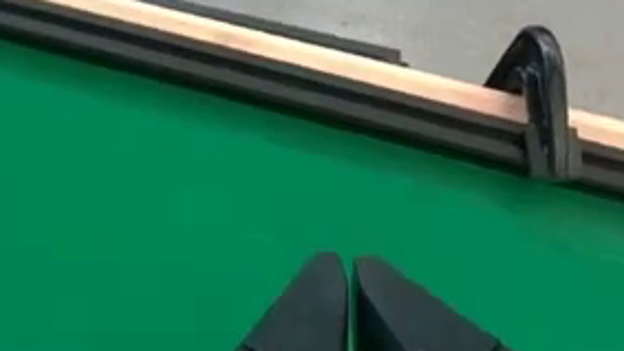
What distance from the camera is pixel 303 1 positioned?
1406mm

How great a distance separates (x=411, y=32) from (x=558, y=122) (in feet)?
3.541

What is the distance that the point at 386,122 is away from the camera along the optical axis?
36.1 cm

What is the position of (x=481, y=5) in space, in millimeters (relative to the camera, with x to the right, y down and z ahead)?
(334, -335, 1415)

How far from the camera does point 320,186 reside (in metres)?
0.357

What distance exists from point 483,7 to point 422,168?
3.727ft

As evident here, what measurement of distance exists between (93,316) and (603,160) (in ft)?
0.833

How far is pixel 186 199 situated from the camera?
351mm

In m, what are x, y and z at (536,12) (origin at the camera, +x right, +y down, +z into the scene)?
(0.442, -0.321, 1.415)

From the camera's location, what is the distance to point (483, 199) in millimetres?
357

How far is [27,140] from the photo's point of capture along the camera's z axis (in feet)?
1.181

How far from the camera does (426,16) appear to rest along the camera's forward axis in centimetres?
140.2

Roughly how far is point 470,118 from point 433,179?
0.036 m

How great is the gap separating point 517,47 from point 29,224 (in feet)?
0.861

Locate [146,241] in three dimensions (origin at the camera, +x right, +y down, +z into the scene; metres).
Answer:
(-0.079, 0.031, 0.343)

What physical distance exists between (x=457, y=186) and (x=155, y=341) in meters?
0.162

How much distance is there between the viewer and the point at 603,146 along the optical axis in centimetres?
35.5

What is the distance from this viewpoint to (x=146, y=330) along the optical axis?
0.328 meters
